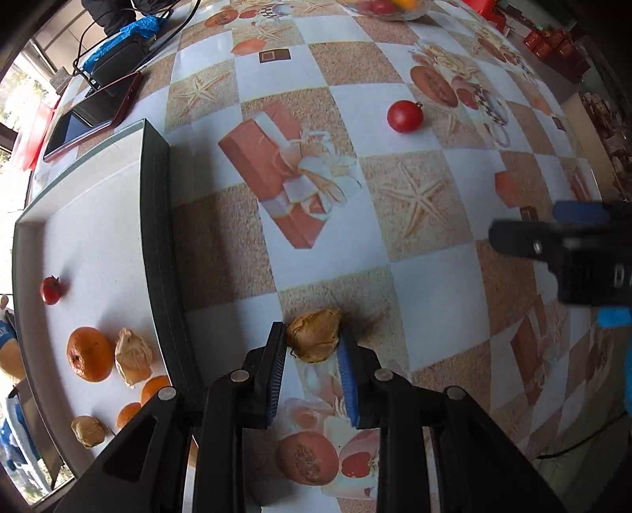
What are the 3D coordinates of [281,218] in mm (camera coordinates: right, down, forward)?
(-15, -27, 129)

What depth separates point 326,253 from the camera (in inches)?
5.00

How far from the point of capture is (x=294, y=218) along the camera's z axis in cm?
12.9

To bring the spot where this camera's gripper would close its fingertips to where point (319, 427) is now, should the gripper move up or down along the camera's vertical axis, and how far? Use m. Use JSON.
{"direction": "down", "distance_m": 0.060}

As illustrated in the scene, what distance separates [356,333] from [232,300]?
0.069 metres

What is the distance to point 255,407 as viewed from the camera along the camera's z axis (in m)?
0.067

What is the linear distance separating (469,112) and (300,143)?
0.483 ft

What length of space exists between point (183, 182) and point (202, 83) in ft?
0.313

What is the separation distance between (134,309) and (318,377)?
0.393 ft

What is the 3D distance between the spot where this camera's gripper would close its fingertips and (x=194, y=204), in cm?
10.1

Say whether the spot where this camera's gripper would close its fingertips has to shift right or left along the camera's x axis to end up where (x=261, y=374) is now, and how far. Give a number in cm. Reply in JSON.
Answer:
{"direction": "left", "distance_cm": 1.7}

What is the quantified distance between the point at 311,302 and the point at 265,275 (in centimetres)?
2.8

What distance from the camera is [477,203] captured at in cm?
13.0

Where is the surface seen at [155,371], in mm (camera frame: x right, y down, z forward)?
(-95, 63, 117)

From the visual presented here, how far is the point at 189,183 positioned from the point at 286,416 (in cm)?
15.4

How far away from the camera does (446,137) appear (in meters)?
0.133

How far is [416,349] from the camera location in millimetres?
123

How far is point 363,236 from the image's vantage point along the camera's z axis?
127mm

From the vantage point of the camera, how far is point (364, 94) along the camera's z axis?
0.445ft

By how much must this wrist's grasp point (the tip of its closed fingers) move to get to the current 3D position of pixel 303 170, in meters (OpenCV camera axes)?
(-0.004, -0.091, 0.000)

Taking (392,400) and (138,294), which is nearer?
(392,400)

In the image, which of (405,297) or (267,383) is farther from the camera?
(405,297)

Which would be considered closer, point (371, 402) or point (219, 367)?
point (371, 402)

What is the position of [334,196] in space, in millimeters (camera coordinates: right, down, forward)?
(14, -40, 129)

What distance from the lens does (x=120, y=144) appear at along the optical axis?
0.113m
